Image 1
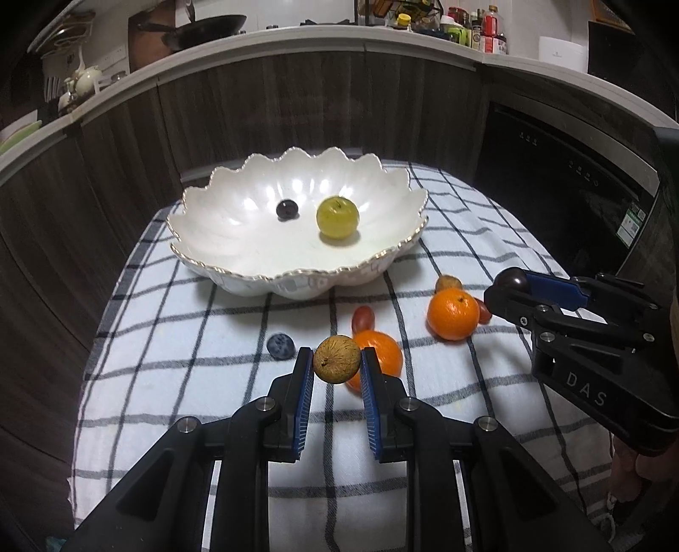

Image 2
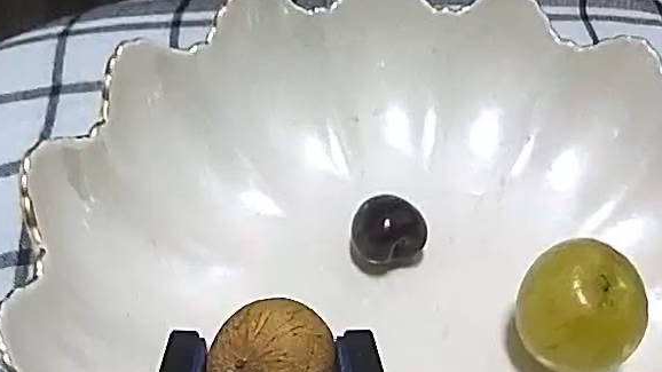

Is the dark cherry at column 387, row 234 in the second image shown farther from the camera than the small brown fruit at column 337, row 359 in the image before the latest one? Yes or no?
yes
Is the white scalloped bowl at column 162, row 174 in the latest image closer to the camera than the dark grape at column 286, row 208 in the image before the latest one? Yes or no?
yes
